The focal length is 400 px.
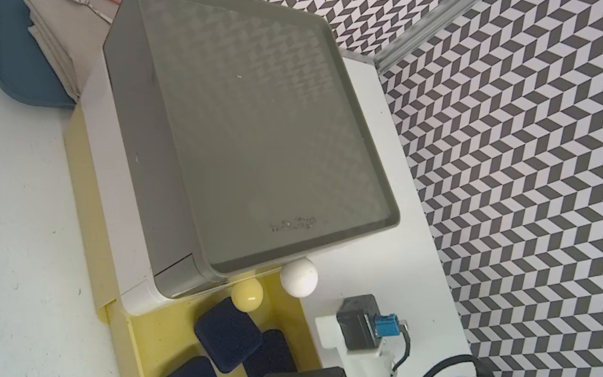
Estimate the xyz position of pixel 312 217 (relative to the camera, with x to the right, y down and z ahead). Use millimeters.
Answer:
(7, 20, 301)

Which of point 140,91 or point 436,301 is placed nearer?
point 140,91

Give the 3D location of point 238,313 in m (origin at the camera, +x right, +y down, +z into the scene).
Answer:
(-0.072, 0.129, 0.439)

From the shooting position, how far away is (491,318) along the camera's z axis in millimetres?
851

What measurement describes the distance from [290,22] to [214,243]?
21.7 cm

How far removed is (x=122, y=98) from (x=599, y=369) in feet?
2.742

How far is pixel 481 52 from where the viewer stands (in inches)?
32.69

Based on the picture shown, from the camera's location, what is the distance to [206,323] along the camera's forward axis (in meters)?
0.416

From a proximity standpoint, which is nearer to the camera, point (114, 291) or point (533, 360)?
point (114, 291)

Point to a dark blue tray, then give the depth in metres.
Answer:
[23, 35], 0.378 metres

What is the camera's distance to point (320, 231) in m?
0.302

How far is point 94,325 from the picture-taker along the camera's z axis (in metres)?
0.358

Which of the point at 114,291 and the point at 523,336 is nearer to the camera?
the point at 114,291

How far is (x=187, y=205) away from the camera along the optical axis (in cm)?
22.8

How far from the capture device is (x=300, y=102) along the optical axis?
33.5 centimetres

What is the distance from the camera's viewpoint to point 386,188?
1.216 ft

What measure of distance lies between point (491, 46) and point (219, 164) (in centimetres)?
73.8

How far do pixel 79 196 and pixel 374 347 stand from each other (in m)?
0.294
